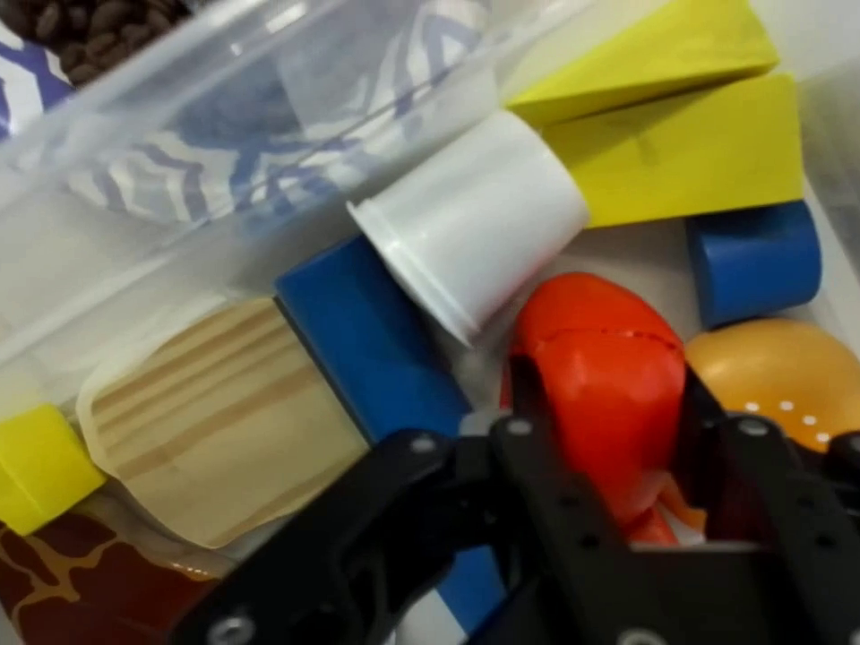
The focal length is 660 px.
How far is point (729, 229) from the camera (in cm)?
17.3
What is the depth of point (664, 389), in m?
0.14
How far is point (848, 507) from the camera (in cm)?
11.5
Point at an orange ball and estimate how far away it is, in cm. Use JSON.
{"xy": [597, 344], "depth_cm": 14.9}
